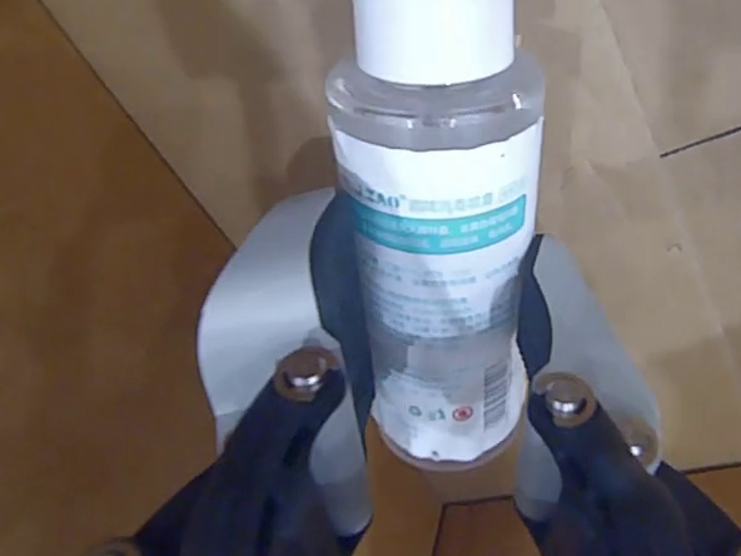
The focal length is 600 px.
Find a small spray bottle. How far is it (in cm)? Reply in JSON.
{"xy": [434, 109], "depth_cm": 10.1}
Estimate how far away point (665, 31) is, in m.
0.119
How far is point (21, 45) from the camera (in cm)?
12.9
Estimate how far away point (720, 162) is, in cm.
13.3
